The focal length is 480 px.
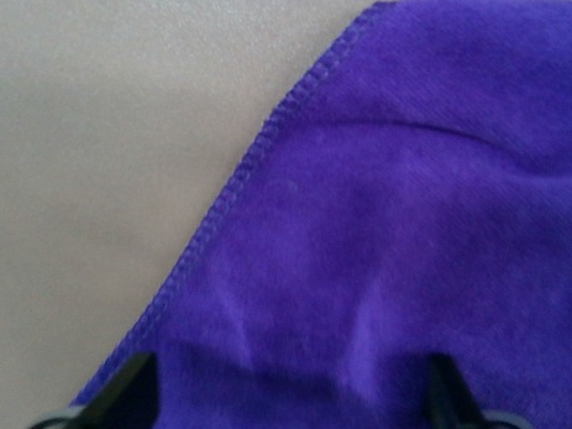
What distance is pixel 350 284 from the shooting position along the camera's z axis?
0.148 m

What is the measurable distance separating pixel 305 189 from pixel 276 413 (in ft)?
0.246

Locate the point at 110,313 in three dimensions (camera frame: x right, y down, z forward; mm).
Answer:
(-60, 34, 172)

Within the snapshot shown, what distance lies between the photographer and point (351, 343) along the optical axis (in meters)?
0.150

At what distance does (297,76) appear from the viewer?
143mm

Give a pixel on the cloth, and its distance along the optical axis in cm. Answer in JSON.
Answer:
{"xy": [475, 215], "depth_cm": 13.4}

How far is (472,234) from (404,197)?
22 millimetres

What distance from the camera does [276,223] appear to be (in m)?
0.150

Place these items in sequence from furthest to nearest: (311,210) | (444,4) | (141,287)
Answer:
(141,287) > (311,210) > (444,4)

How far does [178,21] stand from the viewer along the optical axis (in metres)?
0.146

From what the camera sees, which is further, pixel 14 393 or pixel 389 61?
pixel 14 393

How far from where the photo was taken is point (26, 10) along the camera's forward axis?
0.156m

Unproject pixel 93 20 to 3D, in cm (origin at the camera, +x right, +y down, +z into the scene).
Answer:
(-6.0, -6.1, 15.2)

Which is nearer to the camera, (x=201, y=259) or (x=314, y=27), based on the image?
(x=314, y=27)

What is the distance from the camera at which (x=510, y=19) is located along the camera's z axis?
4.80 inches

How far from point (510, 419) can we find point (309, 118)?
10.6cm

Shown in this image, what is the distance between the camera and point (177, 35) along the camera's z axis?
0.484ft
